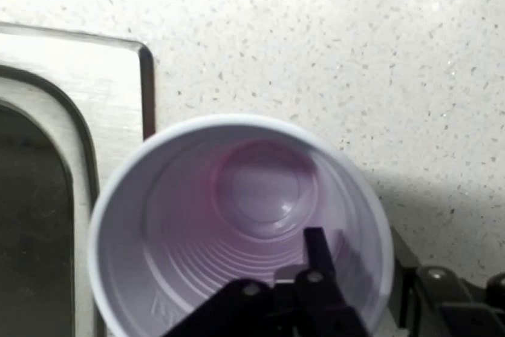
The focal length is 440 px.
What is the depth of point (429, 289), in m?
0.117
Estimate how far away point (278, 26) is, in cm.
22.7
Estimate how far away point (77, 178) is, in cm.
25.2
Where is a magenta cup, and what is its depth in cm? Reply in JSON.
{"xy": [234, 179], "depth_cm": 24.0}
